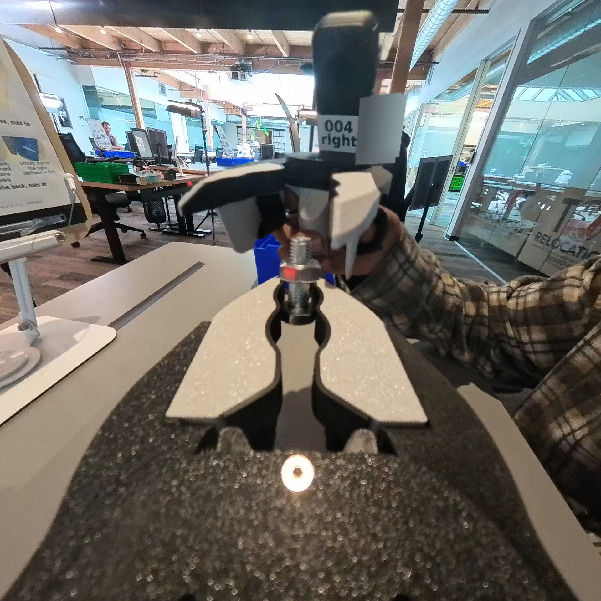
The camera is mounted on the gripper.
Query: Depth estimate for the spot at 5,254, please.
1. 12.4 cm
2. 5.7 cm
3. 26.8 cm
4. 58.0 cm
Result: 3
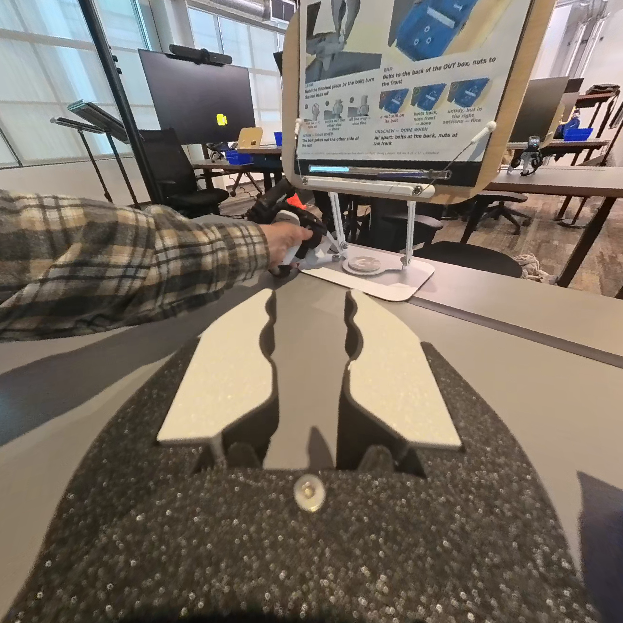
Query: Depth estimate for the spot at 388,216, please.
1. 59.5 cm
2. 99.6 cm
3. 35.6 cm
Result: 2
